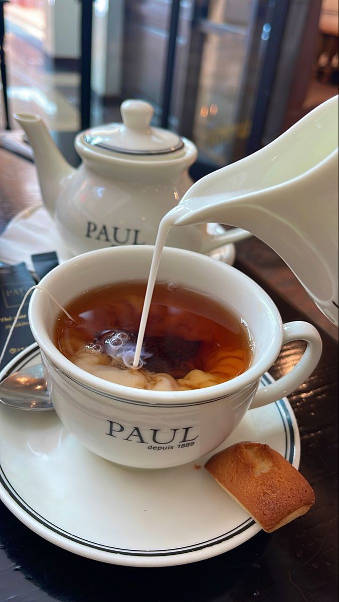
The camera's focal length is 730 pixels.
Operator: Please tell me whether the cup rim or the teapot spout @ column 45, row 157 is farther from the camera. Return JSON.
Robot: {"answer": "teapot spout"}
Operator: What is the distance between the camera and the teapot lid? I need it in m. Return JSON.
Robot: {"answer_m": 0.446}
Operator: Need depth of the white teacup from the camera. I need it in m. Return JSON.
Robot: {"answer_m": 0.304}
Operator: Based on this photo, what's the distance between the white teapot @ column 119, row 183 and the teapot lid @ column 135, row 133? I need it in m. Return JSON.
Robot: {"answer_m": 0.032}
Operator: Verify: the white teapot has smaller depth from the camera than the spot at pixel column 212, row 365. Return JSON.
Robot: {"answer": false}
